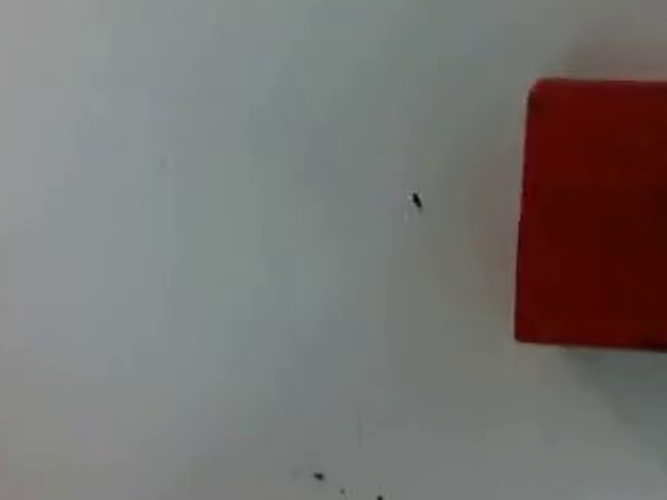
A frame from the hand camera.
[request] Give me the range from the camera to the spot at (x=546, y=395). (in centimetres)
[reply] Roughly 27.0 centimeters.
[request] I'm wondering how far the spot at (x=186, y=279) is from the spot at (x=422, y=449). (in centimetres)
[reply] Roughly 6.7 centimeters.
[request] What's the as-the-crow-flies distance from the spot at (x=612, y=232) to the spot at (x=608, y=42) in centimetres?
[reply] Roughly 6.9 centimeters.
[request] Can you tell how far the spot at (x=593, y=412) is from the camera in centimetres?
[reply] Roughly 26.8 centimeters.
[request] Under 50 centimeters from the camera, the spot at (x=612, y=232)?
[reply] Yep.
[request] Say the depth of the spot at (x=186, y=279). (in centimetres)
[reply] Roughly 29.4 centimeters.
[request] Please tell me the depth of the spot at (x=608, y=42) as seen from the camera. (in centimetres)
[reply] Roughly 27.1 centimeters.
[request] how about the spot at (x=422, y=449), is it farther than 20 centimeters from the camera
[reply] Yep.
